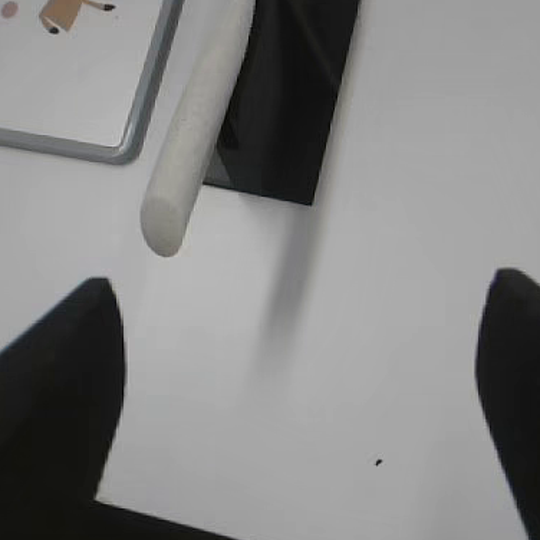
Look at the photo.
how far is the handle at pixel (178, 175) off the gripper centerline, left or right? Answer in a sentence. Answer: I'd say 4.6 centimetres to the left.
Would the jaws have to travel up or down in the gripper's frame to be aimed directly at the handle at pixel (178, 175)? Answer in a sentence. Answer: To aim directly at the handle at pixel (178, 175), the end effector must shift, in its own frame, down.
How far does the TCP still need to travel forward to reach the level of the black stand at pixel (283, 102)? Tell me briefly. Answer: Roughly 29.6 centimetres.
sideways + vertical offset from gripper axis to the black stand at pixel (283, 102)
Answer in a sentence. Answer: Go 0.6 centimetres to the left and 5.3 centimetres down.
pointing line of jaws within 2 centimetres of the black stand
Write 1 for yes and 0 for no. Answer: 0
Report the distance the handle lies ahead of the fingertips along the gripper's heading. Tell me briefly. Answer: 15.4 centimetres along the approach axis.
